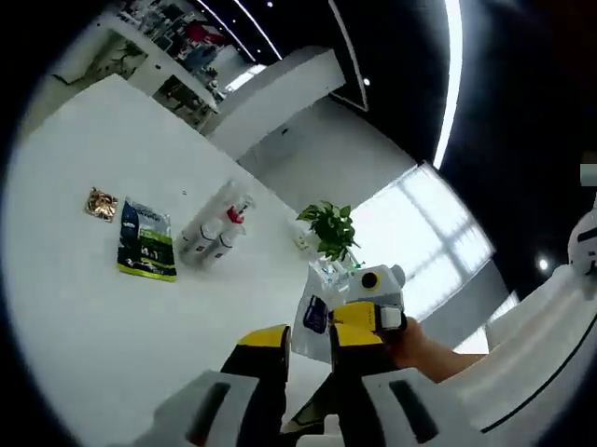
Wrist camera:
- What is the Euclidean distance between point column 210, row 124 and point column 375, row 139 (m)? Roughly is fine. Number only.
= 2.5
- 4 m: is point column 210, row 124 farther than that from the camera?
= no
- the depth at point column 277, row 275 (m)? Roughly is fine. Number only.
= 0.7
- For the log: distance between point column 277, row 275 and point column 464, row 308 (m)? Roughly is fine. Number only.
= 2.5
